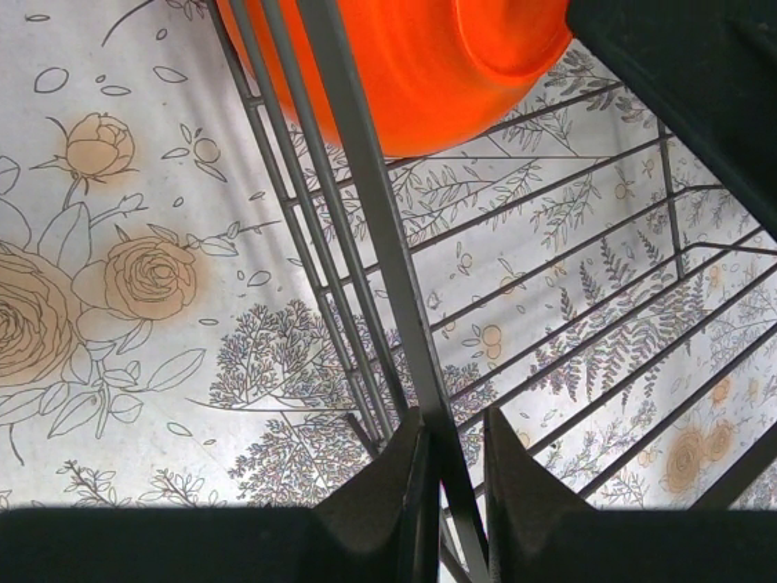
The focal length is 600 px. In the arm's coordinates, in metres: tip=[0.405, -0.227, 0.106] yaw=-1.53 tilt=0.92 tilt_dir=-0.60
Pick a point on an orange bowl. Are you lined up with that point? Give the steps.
Orange bowl: pixel (453, 55)
Going straight down, the gripper lands at: (310, 353)
Error right in the image ~ 0.007 m
Error up in the image ~ 0.087 m
Image right, in the arm's axes = (cos(yaw), sin(yaw)) = (cos(-1.53), sin(-1.53)) = (0.041, -0.999)
Image up, in the arm's axes = (-sin(yaw), cos(yaw)) = (0.999, 0.041)
Move = error right * image right + error up * image up = 0.007 * (0.041, -0.999) + 0.087 * (0.999, 0.041) = (0.087, -0.003) m
Target = tip + move = (0.405, -0.227) + (0.087, -0.003) = (0.492, -0.230) m
Distance to move = sqrt(0.087**2 + (-0.003)**2) = 0.087 m
Lined up (within 0.02 m)? 0.087 >= 0.02, so no
